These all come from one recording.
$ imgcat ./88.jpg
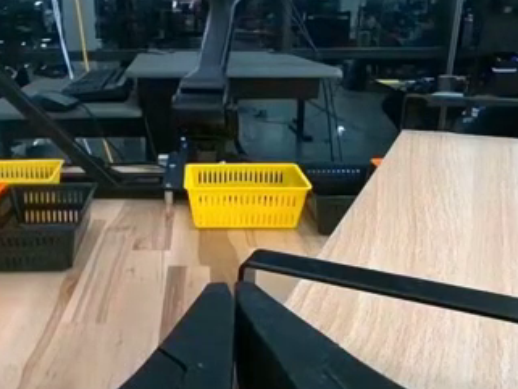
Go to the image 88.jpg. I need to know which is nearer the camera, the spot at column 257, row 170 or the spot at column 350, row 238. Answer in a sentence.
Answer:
Checking the spot at column 257, row 170 against the spot at column 350, row 238, the one with less depth is the spot at column 350, row 238.
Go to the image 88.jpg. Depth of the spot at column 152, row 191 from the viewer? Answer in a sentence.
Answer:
The spot at column 152, row 191 is at a depth of 749 millimeters.
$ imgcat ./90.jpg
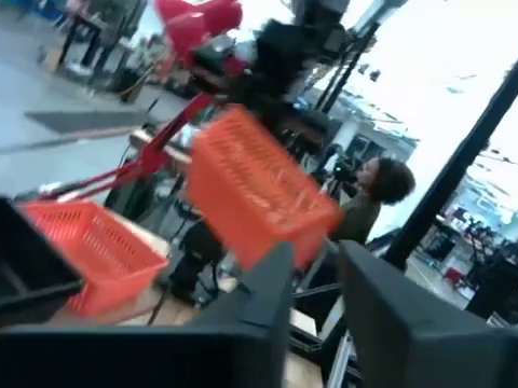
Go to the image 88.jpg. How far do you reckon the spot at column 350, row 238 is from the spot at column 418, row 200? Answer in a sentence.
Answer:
The direct distance between the spot at column 350, row 238 and the spot at column 418, row 200 works out to 82 millimeters.
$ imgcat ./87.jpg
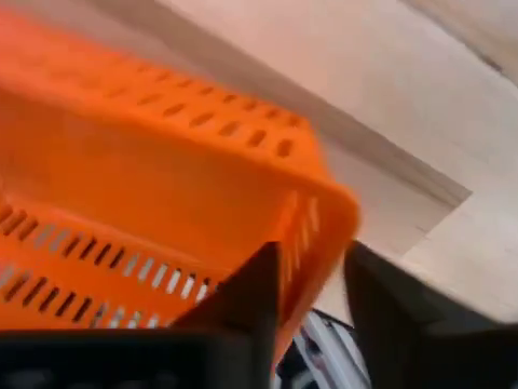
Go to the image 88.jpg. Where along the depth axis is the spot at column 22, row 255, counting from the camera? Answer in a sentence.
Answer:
The spot at column 22, row 255 has a depth from the camera of 489 millimeters.
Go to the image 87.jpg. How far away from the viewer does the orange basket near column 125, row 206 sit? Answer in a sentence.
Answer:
Along the camera's viewing axis, the orange basket near column 125, row 206 is 154 millimeters out.
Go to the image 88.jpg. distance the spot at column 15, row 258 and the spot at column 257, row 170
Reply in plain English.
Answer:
Straight-line distance, the spot at column 15, row 258 to the spot at column 257, row 170: 343 millimeters.
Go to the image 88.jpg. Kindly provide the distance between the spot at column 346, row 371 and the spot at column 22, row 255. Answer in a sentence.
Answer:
The actual distance between the spot at column 346, row 371 and the spot at column 22, row 255 is close to 489 millimeters.
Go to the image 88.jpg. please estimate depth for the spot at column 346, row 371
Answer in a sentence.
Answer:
Seen from the camera, the spot at column 346, row 371 lies at a depth of 68 millimeters.
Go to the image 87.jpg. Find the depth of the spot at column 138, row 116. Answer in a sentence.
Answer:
The z-distance from the camera to the spot at column 138, row 116 is 77 millimeters.
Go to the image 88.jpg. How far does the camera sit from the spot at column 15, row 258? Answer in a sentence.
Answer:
Judging by eye, the spot at column 15, row 258 is 489 millimeters from the camera.
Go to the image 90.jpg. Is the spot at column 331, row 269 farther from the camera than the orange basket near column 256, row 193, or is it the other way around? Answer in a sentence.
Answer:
Of the spot at column 331, row 269 and the orange basket near column 256, row 193, the more remote from the camera is the spot at column 331, row 269.
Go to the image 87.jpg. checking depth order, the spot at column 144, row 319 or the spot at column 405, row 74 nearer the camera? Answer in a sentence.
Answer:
Between the spot at column 144, row 319 and the spot at column 405, row 74, the one closer to the camera is the spot at column 405, row 74.
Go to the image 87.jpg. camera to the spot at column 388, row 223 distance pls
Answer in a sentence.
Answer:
Measured from the camera, the spot at column 388, row 223 is 150 millimeters away.
